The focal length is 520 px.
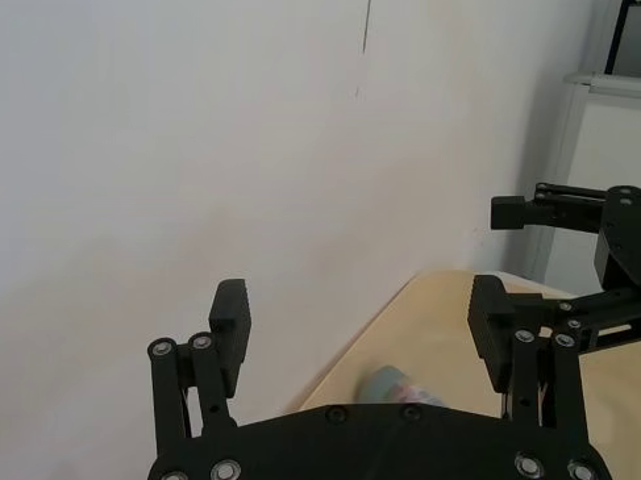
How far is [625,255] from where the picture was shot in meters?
0.215

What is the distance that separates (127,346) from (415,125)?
287mm

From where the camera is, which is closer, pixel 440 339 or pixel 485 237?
pixel 440 339

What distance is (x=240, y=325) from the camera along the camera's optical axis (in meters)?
0.172

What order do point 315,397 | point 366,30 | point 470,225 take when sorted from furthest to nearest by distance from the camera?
point 470,225 > point 315,397 > point 366,30

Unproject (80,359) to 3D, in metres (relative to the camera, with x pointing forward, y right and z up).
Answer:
(0.222, -0.101, -0.051)

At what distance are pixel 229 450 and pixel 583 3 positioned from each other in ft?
3.010

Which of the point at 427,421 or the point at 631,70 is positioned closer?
the point at 427,421

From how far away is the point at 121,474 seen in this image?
0.258 meters

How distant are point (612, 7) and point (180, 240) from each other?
0.909 meters

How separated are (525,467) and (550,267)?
0.801 metres

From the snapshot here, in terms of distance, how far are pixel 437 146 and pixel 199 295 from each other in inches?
11.33

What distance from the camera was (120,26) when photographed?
194 mm

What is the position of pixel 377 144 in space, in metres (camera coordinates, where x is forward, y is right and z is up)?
(0.383, 0.042, 0.071)

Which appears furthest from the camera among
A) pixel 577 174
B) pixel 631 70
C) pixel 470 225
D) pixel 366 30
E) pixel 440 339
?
pixel 631 70

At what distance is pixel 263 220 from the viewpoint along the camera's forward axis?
0.308m

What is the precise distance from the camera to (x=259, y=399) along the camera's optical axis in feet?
1.166

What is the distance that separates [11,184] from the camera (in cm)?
18.0

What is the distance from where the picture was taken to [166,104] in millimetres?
225

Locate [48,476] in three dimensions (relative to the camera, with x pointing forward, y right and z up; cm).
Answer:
(22.1, -11.5, -10.0)

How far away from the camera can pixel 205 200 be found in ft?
0.864

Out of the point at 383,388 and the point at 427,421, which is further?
the point at 383,388

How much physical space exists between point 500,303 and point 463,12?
34.7 cm
